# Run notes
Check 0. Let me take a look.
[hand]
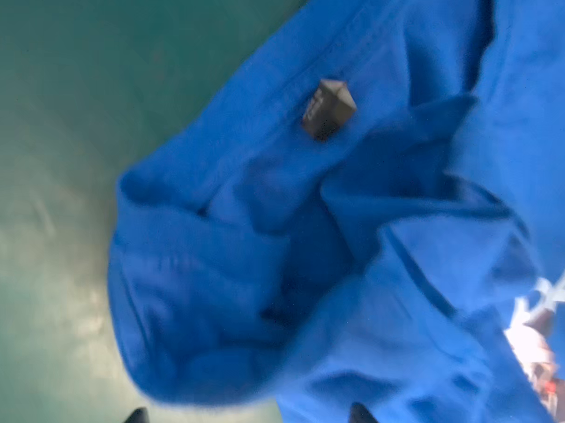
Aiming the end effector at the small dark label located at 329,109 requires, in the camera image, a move up.
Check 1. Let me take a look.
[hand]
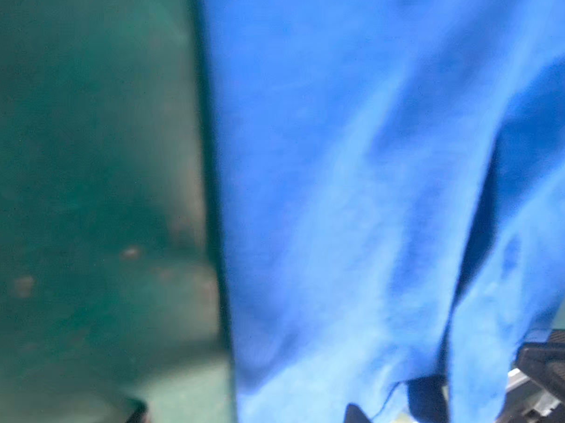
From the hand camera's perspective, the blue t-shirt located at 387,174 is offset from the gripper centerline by 0.062 meters up.
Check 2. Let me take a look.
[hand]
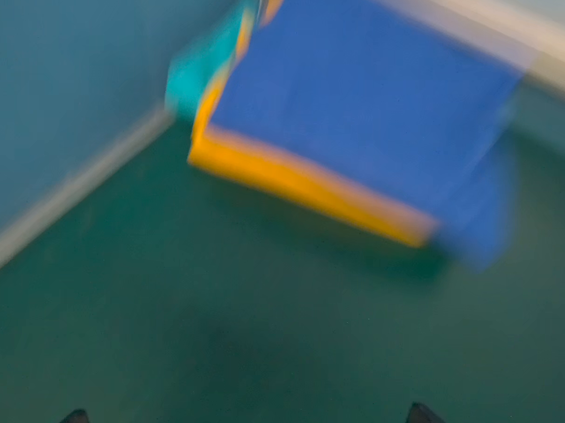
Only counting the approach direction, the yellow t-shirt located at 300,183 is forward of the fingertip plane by 0.168 meters.
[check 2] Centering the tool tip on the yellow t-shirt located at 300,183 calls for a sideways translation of 0.043 meters to the right.
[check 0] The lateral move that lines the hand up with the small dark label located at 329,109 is 0.029 meters to the right.
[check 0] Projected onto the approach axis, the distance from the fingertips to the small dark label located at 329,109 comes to 0.048 meters.
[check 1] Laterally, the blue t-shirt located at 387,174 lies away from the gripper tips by 0.035 meters to the right.
